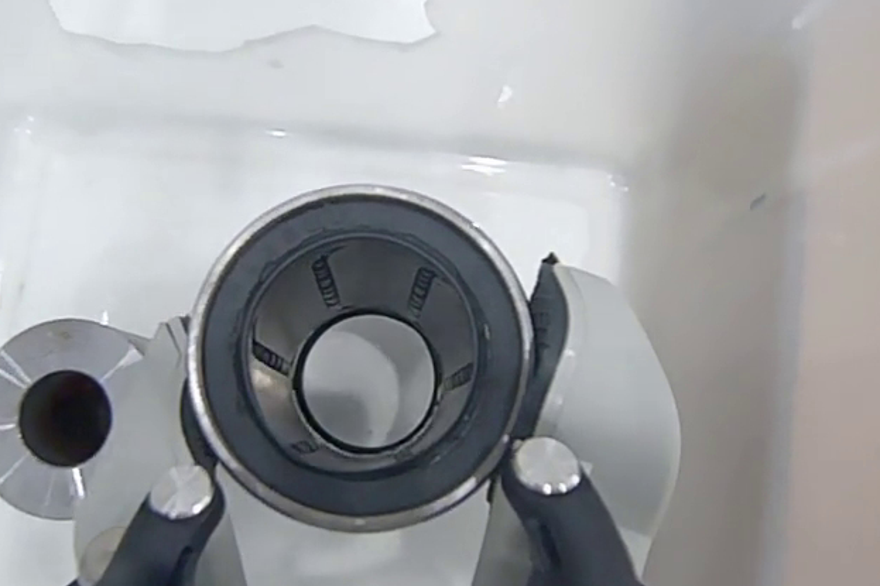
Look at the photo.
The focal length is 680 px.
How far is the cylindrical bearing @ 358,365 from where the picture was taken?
Somewhere near 170 millimetres.

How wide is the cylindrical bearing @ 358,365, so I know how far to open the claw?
Close to 52 millimetres.

